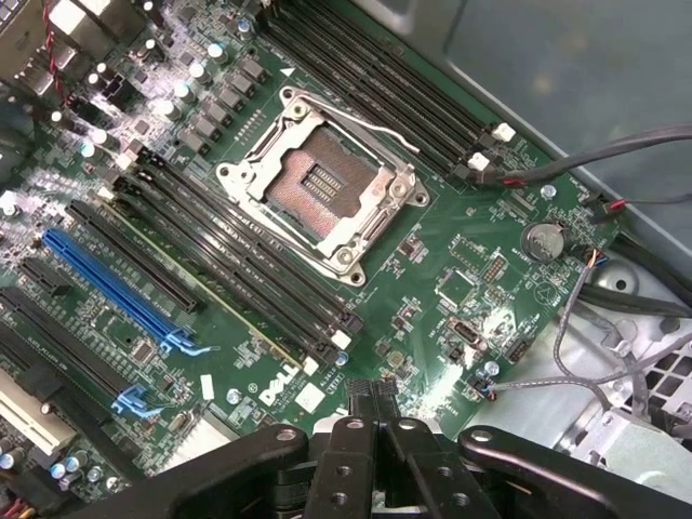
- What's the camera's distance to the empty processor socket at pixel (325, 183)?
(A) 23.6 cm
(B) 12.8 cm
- A
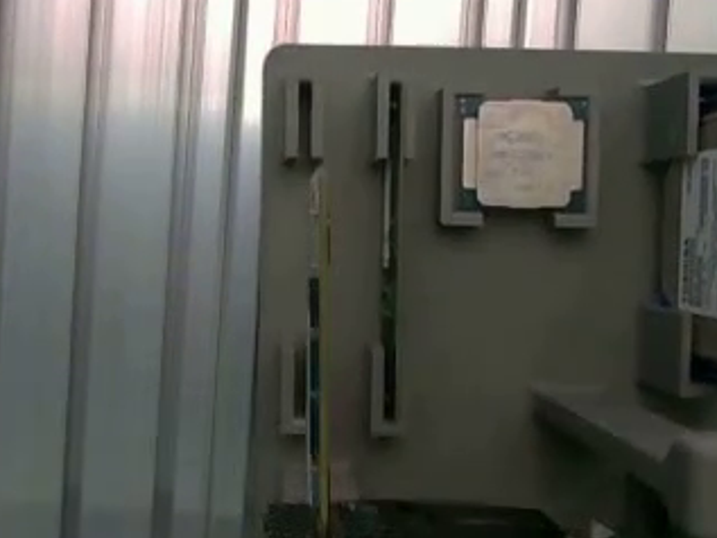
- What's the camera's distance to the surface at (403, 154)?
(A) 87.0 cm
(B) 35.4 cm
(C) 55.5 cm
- B
